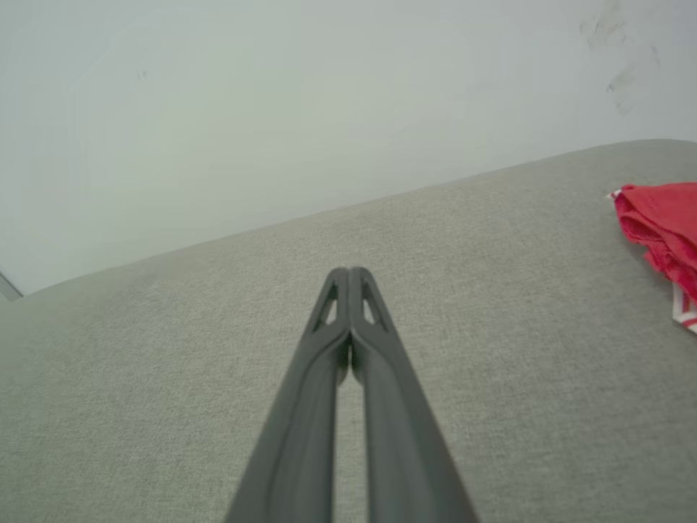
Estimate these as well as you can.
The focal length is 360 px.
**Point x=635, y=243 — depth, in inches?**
Looks like 10.2 inches.

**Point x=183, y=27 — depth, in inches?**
Looks like 21.7 inches.

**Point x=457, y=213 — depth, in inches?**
Looks like 14.4 inches.

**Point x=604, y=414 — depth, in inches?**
Looks like 6.9 inches.

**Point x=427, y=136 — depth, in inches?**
Looks like 24.2 inches.

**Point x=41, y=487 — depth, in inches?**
Looks like 9.1 inches.

